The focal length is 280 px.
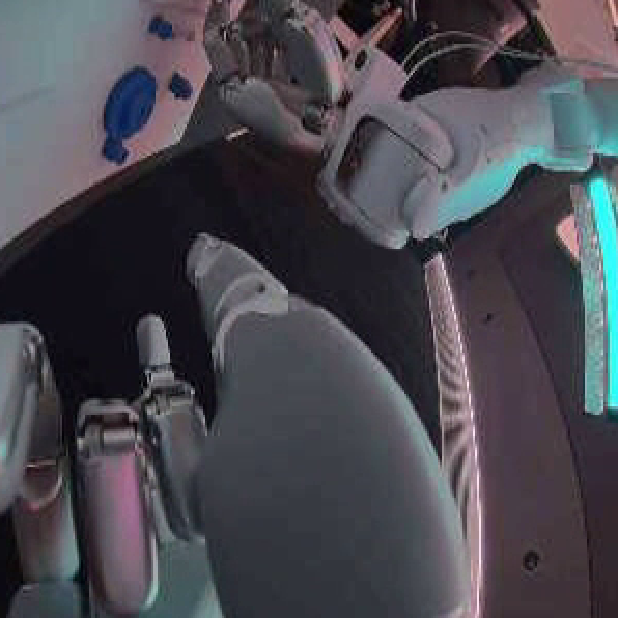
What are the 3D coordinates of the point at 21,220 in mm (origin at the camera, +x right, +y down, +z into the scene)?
(-234, -77, 154)

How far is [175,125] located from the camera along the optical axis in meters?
0.33

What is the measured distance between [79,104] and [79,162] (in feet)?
0.20

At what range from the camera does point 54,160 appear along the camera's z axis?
16.0 cm

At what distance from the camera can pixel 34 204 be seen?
0.16 metres

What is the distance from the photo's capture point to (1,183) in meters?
0.11

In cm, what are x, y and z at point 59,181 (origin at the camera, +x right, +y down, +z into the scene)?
(-21.2, -10.6, 18.0)

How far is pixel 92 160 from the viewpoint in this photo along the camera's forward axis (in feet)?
0.69

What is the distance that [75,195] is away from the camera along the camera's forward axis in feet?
0.71

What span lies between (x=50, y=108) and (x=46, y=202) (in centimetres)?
8.5

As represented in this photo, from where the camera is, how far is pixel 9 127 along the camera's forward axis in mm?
99

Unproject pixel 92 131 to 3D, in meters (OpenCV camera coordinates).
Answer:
(-0.178, -0.139, 0.187)

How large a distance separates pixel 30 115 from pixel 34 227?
0.11 meters

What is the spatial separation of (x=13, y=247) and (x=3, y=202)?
5.6 cm

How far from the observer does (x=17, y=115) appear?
101 millimetres

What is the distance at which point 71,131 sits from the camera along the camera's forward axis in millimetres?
161
